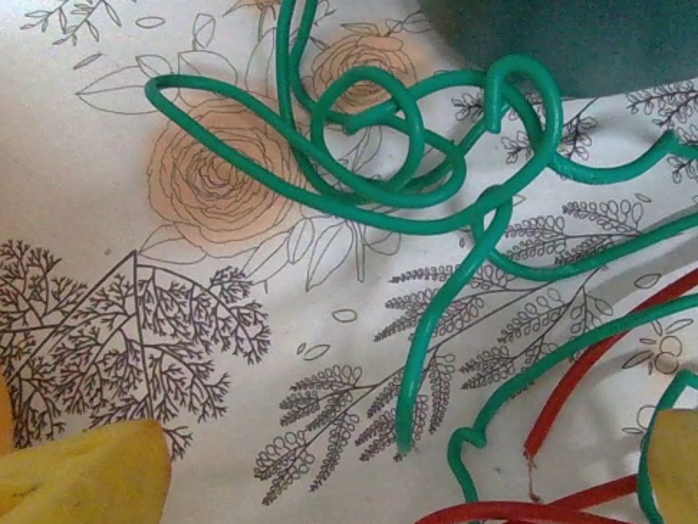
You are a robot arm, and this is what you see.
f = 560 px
the surface at (61, 411) depth estimate (millimetres)	130
the surface at (310, 483) distance from viewpoint (millimetres)	122
which nearer the surface at (61, 50) or the surface at (243, 448)	surface at (243, 448)
true distance the surface at (61, 411) to the surface at (501, 135) (millimetres)	120
the surface at (501, 135) camera distance (millimetres)	134
the surface at (470, 181) observed depth (millimetres)	132
the surface at (635, 230) depth estimate (millimetres)	127
